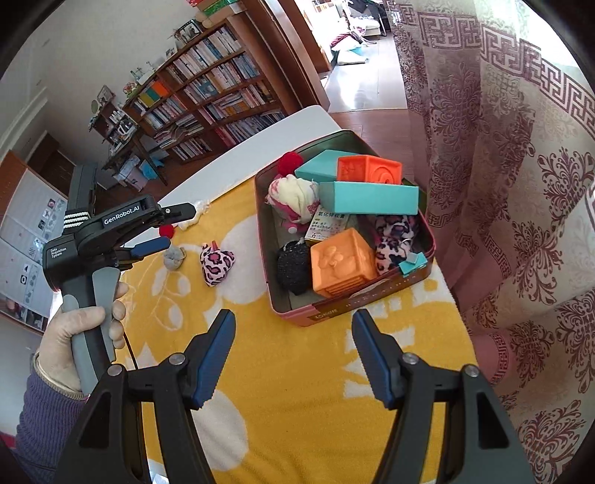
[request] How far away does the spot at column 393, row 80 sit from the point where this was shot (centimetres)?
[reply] 158.2
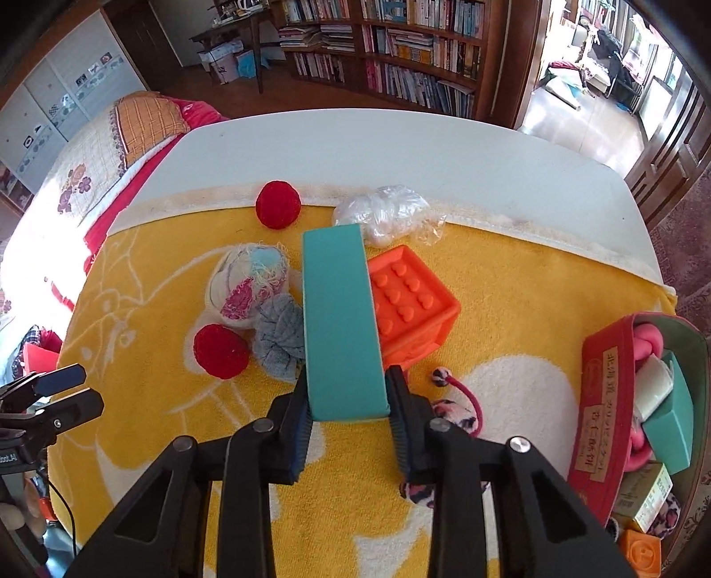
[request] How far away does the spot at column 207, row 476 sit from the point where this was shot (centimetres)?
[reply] 6.1
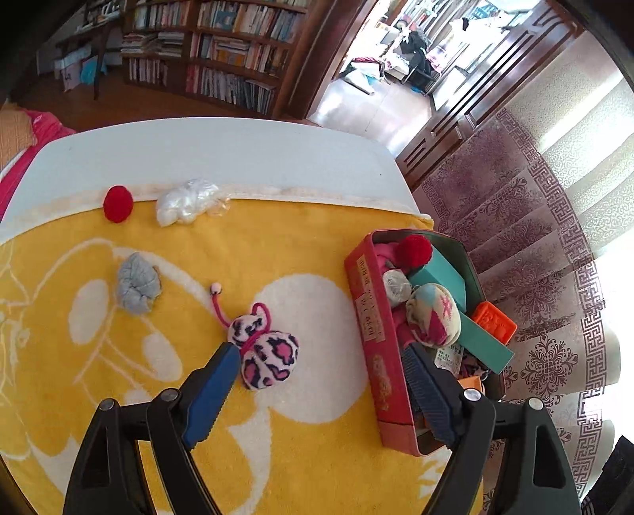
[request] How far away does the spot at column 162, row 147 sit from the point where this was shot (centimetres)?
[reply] 27.5
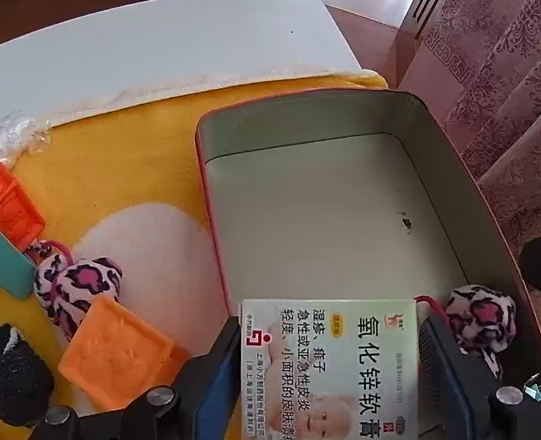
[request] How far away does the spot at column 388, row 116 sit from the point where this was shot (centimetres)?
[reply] 29.2
